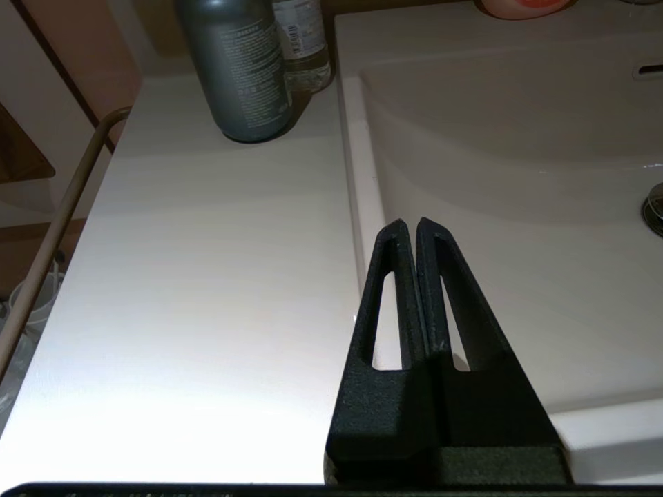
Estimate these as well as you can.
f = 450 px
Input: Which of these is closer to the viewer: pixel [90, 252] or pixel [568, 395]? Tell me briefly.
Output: Pixel [568, 395], by the look of it.
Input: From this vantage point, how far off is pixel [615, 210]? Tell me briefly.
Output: Approximately 16.6in.
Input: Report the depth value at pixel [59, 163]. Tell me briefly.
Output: 25.2in from the camera.
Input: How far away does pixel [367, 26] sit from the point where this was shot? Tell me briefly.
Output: Approximately 17.9in.
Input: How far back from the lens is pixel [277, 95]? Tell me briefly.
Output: Pixel [277, 95] sits about 16.4in away.
